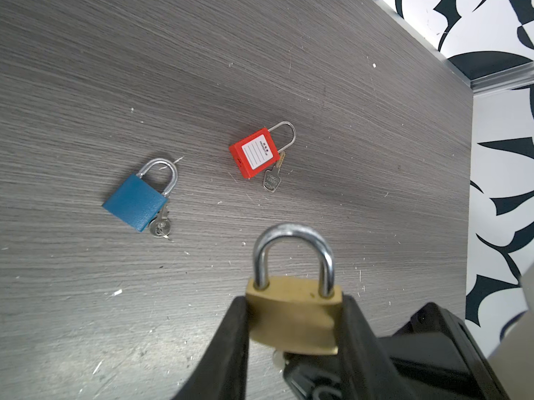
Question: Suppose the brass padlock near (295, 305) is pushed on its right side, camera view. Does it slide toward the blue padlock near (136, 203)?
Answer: yes

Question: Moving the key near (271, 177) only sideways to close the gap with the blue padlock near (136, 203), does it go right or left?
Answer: left

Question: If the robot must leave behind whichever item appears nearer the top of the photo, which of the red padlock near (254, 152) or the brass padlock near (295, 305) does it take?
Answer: the brass padlock

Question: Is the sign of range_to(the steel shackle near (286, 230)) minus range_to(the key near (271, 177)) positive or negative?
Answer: negative

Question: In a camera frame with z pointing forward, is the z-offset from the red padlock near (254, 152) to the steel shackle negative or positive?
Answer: negative

